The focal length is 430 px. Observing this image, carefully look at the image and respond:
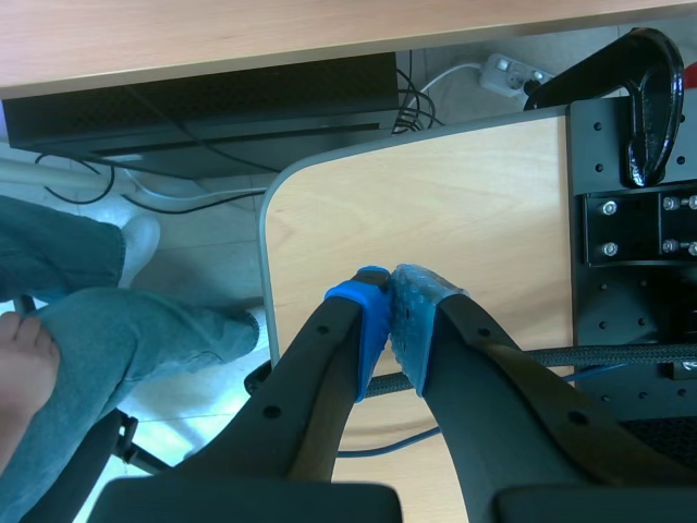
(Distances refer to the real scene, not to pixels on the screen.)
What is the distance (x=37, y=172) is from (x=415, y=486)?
79.6cm

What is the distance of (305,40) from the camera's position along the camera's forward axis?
32.2 centimetres

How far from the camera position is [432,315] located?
0.340 ft

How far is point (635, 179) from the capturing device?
303mm

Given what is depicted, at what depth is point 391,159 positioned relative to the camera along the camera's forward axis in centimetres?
31.9

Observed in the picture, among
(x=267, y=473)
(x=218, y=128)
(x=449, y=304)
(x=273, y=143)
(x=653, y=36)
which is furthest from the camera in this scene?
(x=273, y=143)

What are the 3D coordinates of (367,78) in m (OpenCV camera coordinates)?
(0.017, -0.209, 0.467)

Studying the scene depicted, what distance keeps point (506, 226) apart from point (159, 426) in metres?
1.117

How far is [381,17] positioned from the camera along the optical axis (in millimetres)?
320

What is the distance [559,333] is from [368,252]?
163 millimetres

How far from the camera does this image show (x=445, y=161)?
0.319 metres

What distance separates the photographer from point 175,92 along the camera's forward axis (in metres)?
0.467

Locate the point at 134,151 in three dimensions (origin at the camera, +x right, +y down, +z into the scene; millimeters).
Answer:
(-299, -162, 584)

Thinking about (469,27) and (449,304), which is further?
(469,27)

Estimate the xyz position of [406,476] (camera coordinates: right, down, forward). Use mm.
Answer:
(46, 173, 356)

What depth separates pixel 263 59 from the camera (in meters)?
0.329

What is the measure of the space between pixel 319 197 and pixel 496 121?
143 mm

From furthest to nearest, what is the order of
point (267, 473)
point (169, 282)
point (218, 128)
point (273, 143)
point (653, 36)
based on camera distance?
point (169, 282) > point (273, 143) > point (218, 128) > point (653, 36) > point (267, 473)

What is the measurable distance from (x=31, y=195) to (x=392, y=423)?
40.30 inches

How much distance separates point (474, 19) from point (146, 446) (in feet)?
4.055

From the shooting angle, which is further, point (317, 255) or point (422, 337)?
point (317, 255)

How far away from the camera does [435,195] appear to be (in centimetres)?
32.3

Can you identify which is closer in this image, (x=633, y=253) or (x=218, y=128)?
(x=633, y=253)
